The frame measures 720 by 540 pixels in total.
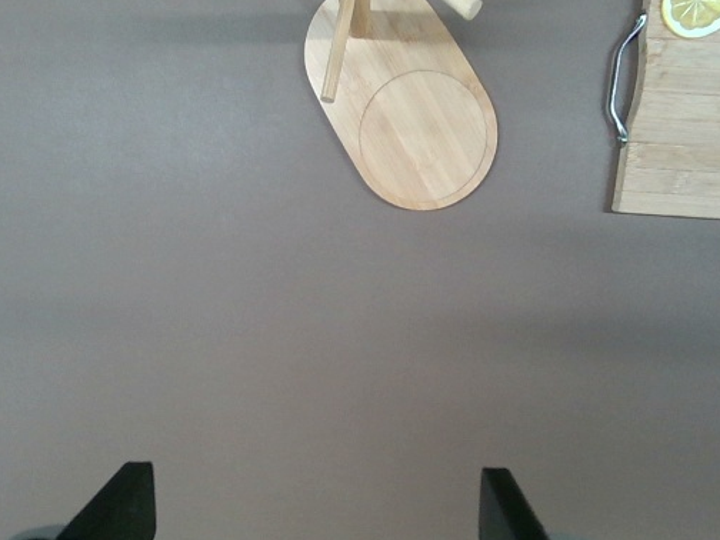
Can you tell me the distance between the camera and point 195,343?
0.57 metres

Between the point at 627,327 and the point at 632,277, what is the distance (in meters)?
0.05

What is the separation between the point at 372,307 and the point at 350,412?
11.6cm

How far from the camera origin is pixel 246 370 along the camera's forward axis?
1.884 ft

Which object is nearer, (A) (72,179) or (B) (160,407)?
(A) (72,179)

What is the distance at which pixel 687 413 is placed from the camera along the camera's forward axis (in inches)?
22.55

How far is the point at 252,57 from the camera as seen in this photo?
1.710 feet

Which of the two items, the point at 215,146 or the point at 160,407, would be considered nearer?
the point at 215,146

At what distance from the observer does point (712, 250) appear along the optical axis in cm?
54.3

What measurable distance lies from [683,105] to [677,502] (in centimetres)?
41.2

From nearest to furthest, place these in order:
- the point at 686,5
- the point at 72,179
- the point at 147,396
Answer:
the point at 686,5 < the point at 72,179 < the point at 147,396

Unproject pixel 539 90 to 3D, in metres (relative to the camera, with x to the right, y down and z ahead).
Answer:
(0.167, -0.167, 0.522)

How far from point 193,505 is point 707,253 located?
59.8cm

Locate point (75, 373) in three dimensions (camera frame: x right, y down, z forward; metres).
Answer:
(-0.303, 0.110, 0.579)

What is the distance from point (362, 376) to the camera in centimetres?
57.3

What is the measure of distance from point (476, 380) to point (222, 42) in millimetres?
414

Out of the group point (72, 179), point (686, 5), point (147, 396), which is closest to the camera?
point (686, 5)

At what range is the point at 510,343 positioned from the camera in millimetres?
563

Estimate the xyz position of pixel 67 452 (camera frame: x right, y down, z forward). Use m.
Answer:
(-0.322, 0.201, 0.595)

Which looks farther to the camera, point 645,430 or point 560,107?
point 645,430

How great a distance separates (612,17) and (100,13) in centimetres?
47.0

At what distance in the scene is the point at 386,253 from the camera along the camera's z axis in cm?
55.0

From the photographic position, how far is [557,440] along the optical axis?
0.58 m
